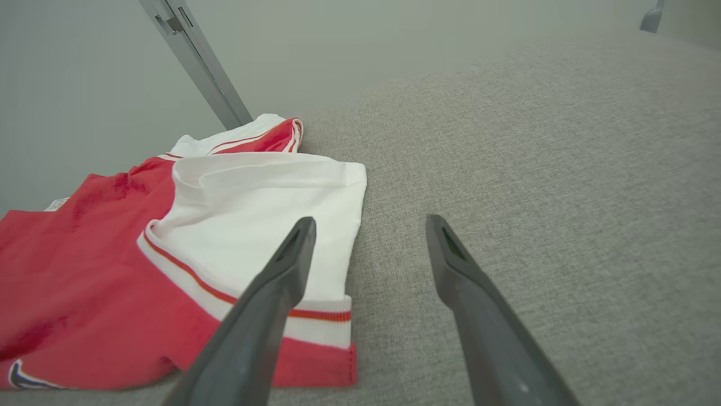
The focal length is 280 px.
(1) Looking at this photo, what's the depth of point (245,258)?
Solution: 154mm
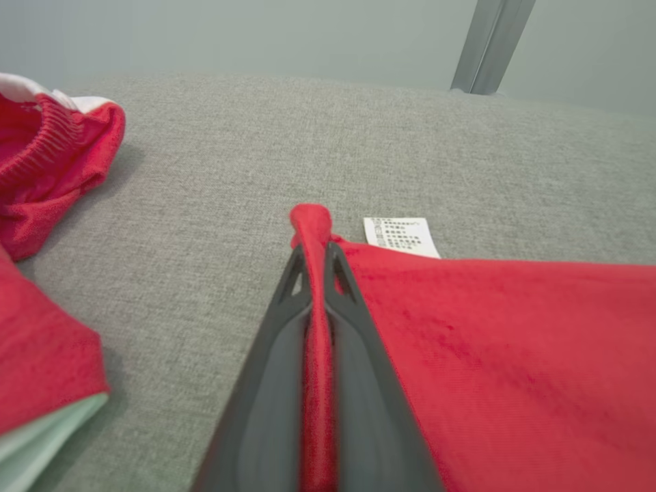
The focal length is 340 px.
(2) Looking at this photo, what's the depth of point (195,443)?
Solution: 88mm
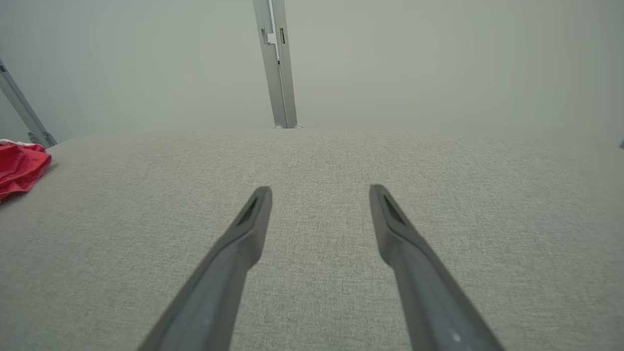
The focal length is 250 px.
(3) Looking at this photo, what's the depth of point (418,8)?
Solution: 546mm
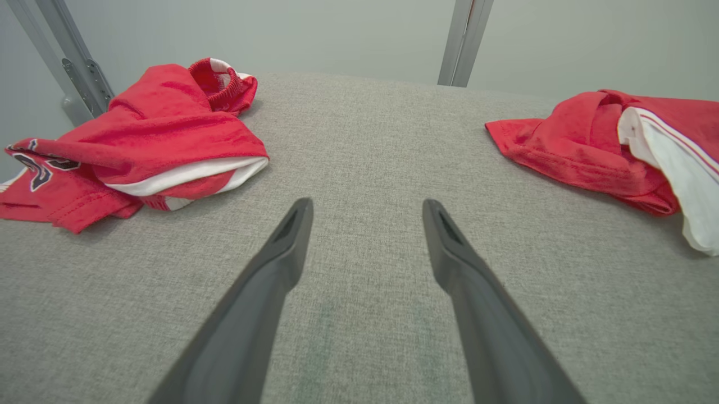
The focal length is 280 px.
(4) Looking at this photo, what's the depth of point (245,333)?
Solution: 61mm
